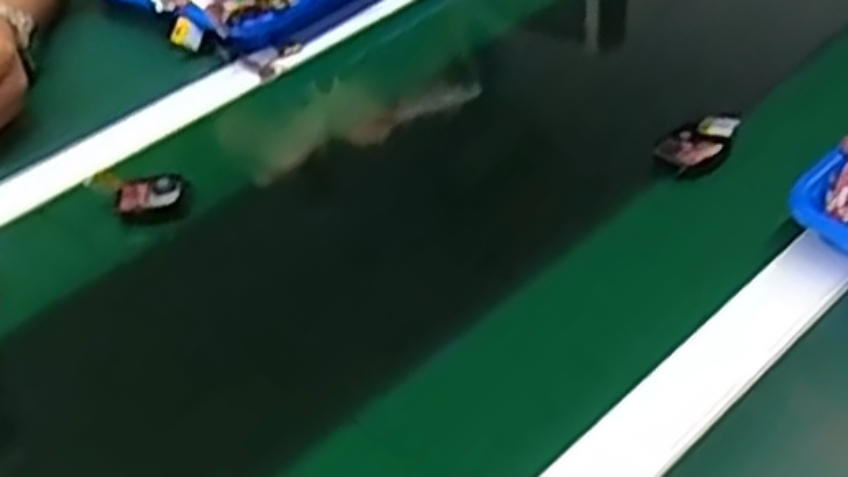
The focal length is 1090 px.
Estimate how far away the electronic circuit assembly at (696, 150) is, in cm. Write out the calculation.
Edge pixels: (653, 161), (740, 124)
Real size ≈ 5.9 cm
Size in the image = sqrt((740 - 653)^2 + (161 - 124)^2) = 95 px
Distance = focal length * real size / size in the image = 1090 * 5.9 / 95 = 67.7 cm
